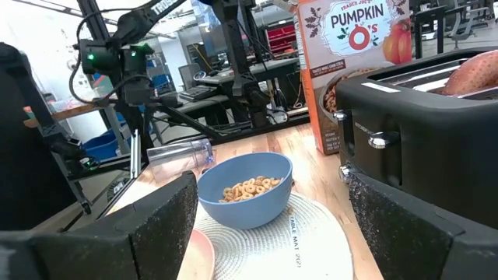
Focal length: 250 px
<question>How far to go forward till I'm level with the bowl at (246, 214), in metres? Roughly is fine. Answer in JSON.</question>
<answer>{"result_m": 0.17}</answer>
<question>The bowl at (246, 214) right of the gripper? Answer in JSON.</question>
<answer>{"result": false}</answer>
